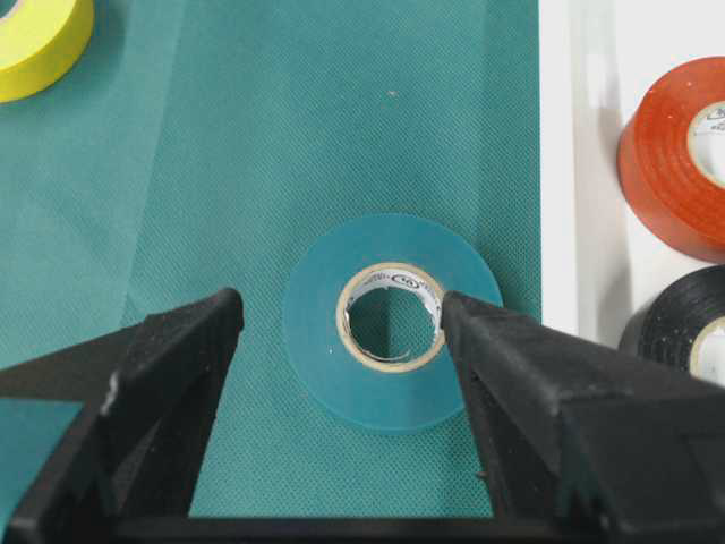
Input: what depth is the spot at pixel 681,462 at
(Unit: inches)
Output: 3.1 in
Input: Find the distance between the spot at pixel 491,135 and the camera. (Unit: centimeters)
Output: 28.1 cm
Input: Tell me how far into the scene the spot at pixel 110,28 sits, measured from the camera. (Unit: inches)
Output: 11.5 in
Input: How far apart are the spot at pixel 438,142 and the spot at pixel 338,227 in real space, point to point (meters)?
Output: 0.060 m
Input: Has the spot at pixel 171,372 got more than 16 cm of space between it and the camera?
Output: No
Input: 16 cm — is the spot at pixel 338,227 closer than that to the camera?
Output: No
